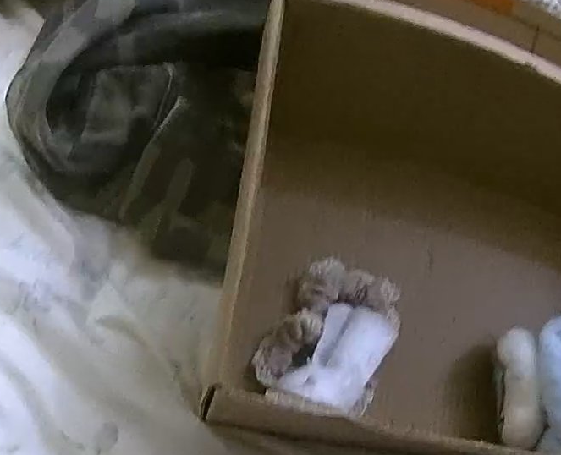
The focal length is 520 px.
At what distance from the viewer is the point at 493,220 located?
317 mm

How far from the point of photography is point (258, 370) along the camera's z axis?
237 mm

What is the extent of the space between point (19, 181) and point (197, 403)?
17.4 cm

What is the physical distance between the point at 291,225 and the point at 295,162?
0.140 ft

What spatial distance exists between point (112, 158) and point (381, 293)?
0.512ft

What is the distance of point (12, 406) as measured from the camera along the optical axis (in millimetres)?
202

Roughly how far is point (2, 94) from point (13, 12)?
14.6 centimetres

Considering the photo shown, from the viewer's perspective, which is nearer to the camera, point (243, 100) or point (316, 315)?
point (316, 315)

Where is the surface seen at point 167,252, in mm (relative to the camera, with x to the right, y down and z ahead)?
(-60, 13, 274)

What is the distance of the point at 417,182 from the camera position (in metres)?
0.317

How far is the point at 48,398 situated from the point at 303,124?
20.5 centimetres

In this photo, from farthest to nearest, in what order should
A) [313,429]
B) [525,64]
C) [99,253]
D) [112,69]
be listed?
[112,69] > [99,253] > [525,64] > [313,429]

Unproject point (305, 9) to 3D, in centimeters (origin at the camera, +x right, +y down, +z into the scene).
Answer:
(1.5, -10.4, 23.1)

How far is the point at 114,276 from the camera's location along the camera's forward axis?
0.262 meters

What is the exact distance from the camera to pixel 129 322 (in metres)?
0.241

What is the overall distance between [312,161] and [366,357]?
0.128 m

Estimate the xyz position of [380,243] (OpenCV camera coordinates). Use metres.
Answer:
(0.056, 0.007, 0.291)

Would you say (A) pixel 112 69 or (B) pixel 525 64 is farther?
(A) pixel 112 69

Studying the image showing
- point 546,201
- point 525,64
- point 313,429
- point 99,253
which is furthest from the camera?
point 546,201

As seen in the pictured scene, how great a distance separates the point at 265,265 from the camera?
27.1 centimetres

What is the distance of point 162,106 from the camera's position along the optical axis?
28.0 centimetres

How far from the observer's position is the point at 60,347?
0.224 metres

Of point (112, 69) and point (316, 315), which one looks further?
point (112, 69)
